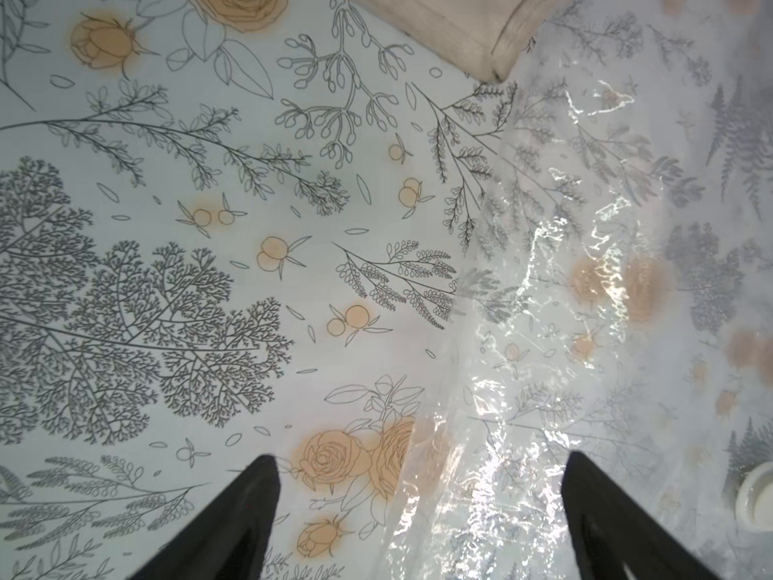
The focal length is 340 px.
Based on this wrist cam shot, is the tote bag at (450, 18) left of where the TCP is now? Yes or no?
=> no
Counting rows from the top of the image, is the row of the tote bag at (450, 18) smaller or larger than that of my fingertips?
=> smaller
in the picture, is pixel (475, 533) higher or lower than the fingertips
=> lower
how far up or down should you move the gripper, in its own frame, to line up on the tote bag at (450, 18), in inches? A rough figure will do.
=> 5 up
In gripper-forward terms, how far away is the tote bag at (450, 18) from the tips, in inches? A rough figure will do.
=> 5
